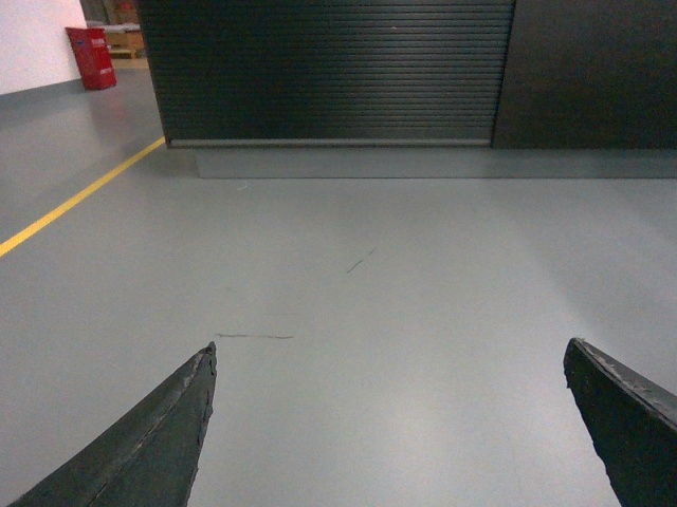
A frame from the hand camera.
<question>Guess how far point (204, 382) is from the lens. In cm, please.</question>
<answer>Depth: 9.2 centimetres.</answer>
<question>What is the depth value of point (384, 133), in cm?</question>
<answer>Looks like 172.7 centimetres.</answer>
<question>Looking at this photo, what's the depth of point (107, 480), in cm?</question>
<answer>Looks like 6.5 centimetres.</answer>
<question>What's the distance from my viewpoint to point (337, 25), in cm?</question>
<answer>153.7 centimetres.</answer>
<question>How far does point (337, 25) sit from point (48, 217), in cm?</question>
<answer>Best guess: 128.3 centimetres.</answer>
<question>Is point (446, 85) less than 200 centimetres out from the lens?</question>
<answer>Yes.</answer>
